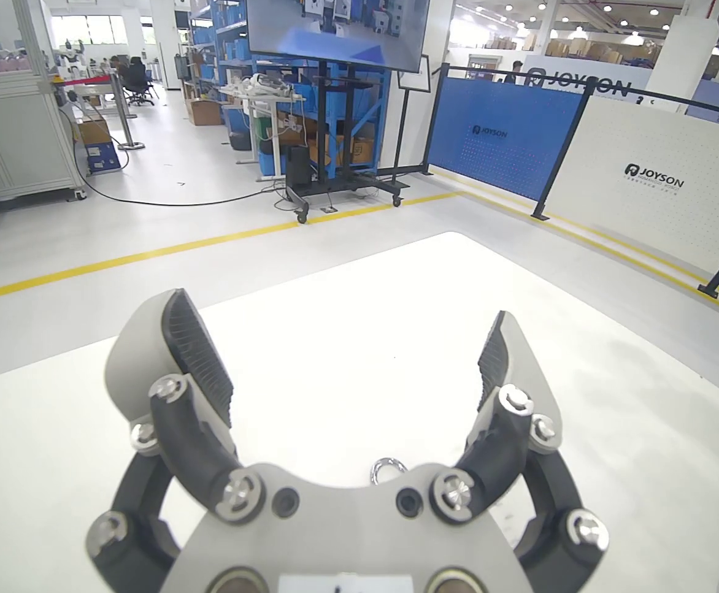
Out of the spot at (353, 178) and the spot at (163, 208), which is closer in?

the spot at (163, 208)

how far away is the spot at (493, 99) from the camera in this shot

2.53 m

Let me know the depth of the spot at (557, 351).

0.42 m

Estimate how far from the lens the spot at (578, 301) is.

0.53 m

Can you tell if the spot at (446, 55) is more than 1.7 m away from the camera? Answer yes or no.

yes

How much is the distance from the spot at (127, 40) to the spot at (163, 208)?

4.97 m

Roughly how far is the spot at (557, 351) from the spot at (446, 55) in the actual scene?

3.32 m

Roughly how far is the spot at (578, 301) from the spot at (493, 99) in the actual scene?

2.76 m

